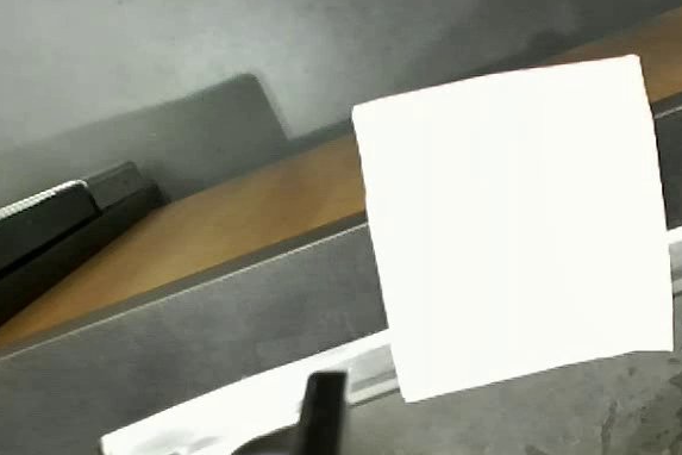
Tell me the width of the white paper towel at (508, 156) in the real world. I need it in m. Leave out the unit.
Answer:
0.142
